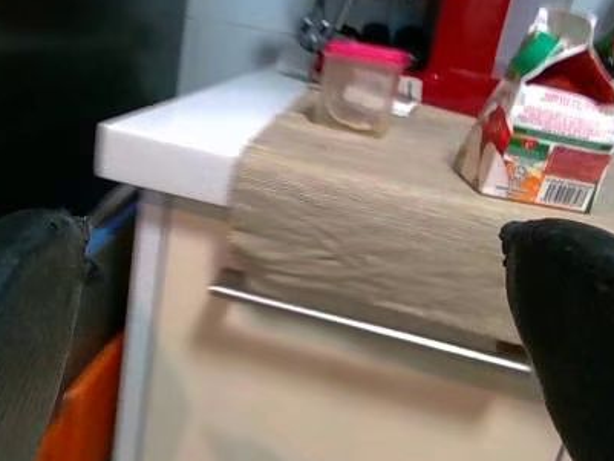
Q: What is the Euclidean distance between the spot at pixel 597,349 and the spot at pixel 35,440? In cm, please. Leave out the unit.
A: 7.2
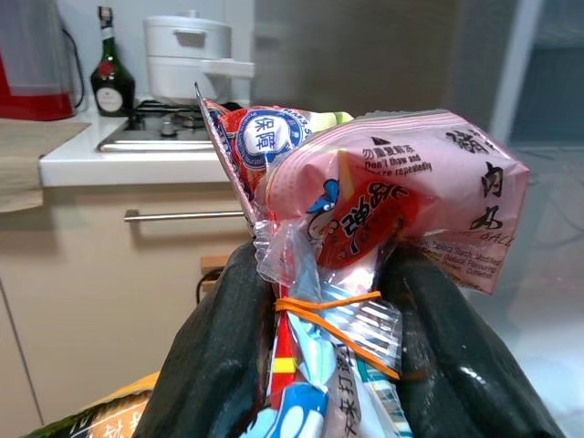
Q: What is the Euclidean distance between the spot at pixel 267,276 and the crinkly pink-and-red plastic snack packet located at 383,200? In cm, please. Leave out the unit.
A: 2.7
